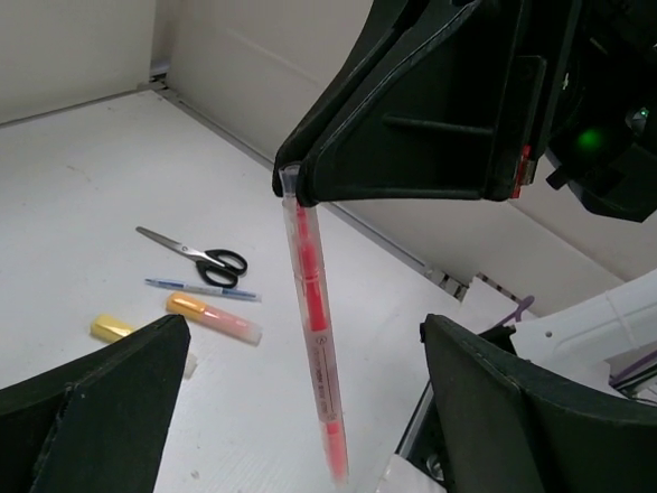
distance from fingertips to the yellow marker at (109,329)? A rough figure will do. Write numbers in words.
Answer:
Three hundred eighty-eight millimetres.
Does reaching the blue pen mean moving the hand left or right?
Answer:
Left.
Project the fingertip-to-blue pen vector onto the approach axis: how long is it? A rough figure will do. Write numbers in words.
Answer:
Two hundred fifty-one millimetres.
